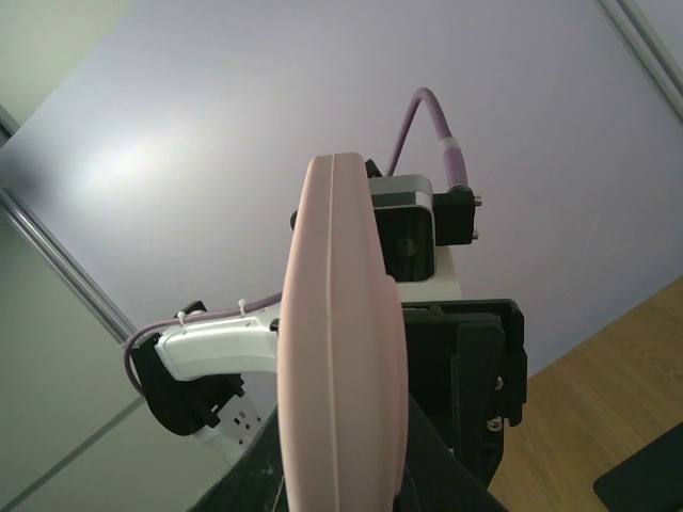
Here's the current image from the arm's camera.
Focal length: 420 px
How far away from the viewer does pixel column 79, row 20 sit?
About 0.780 meters.

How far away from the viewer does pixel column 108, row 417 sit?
About 0.888 meters.

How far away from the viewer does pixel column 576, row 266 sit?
About 0.735 meters.

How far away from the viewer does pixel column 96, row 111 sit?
About 0.765 meters.

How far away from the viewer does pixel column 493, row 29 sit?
About 0.680 meters.

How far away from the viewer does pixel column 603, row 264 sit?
About 0.730 meters.

